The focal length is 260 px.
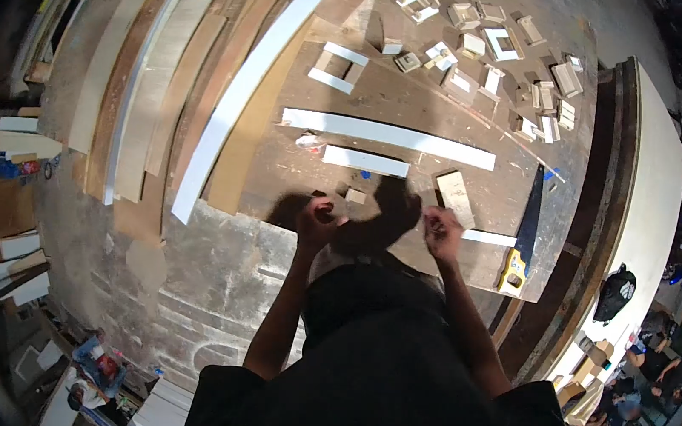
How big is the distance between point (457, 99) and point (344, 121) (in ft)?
0.956

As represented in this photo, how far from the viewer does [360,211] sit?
2.072ft

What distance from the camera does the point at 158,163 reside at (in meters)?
0.553

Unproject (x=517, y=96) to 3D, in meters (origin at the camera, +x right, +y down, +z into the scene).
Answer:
(0.497, -0.340, 0.574)

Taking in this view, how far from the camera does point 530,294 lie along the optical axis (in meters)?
0.664

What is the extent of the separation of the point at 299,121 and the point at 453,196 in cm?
41.5

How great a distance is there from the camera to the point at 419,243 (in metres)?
0.647

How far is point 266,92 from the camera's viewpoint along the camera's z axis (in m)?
0.578

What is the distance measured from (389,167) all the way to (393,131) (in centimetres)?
8.8

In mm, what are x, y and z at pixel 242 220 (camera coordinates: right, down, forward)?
(-530, 37, 1349)

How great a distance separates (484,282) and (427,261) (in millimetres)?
198

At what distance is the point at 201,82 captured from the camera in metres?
0.565

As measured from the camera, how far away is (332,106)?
0.599 meters

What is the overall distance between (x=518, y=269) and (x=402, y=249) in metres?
0.370

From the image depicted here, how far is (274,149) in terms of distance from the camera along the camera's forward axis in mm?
618

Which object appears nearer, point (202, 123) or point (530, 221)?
point (202, 123)

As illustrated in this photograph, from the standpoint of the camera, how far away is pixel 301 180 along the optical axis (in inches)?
24.73

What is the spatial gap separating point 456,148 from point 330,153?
312 millimetres

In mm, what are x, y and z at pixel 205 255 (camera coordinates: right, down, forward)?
(-797, 242, 1389)
